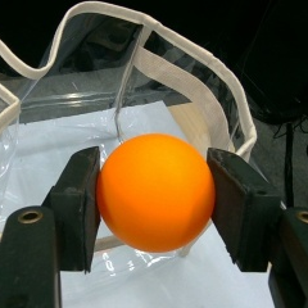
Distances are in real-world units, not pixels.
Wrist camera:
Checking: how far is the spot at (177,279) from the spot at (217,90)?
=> 22.2 cm
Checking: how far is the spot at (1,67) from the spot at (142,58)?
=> 14.3 cm
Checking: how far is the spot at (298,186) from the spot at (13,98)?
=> 142.9 cm
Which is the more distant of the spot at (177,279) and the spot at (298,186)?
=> The spot at (298,186)
